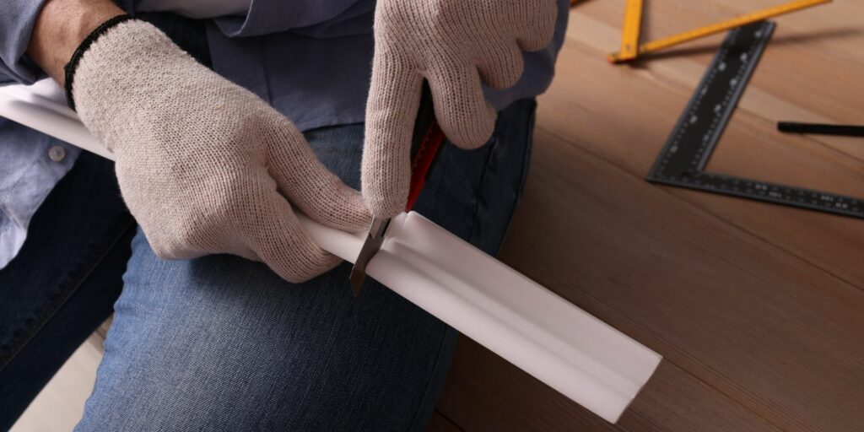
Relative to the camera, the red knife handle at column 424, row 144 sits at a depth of 17.5 inches.
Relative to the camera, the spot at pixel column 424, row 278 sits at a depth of 17.1 inches.
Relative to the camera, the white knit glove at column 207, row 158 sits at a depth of 17.0 inches.
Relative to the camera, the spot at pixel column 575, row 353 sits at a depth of 16.2 inches.
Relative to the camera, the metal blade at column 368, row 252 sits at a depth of 17.2 inches.
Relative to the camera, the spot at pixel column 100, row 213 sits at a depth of 20.7 inches.
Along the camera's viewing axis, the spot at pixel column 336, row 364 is 17.3 inches out.
